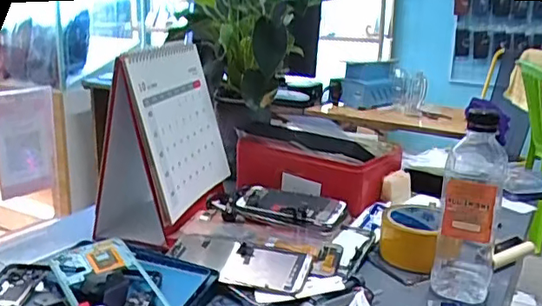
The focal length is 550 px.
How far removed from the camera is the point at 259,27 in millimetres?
885

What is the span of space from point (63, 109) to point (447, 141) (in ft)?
5.171

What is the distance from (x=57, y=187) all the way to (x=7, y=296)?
184.5 cm

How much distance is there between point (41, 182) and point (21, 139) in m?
0.054

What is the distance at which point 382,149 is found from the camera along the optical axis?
82.3cm

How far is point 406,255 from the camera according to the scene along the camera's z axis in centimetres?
68.3

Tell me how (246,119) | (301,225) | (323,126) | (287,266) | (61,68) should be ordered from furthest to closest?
1. (61,68)
2. (246,119)
3. (323,126)
4. (301,225)
5. (287,266)

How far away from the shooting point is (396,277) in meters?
0.608

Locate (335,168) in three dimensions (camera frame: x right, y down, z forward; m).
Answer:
(0.088, 0.021, 0.751)

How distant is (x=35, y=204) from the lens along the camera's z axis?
2.279 m

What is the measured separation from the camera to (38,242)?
2.201ft

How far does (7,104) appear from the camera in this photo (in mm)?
615

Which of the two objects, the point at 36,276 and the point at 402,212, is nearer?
the point at 36,276

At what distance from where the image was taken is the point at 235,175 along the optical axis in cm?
88.1

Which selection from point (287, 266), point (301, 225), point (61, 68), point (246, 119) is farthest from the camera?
point (61, 68)

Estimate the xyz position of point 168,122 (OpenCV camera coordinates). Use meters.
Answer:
(-0.131, -0.039, 0.697)

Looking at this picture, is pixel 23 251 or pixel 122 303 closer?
pixel 122 303

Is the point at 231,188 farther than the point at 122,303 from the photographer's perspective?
Yes

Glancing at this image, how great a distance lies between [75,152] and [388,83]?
1.318 meters

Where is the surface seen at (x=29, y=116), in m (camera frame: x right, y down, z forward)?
(-0.278, -0.043, 0.634)

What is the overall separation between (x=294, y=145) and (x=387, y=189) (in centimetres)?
14.7

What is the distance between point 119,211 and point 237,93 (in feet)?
0.864

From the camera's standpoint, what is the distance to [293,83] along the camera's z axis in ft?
6.368
